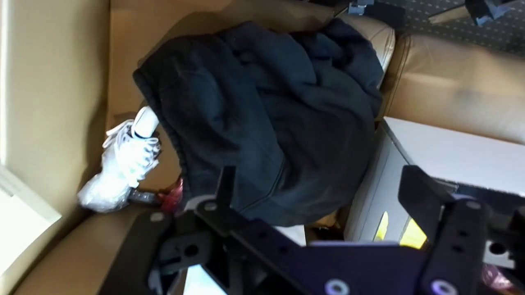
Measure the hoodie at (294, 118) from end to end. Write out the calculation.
Actual span: about 39.5 cm
Edges: (172, 145), (381, 100)
Span in the image = sqrt((381 - 172)^2 + (145 - 100)^2) = 214 px
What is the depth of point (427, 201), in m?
0.135
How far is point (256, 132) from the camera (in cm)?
47.6
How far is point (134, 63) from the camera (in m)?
0.620
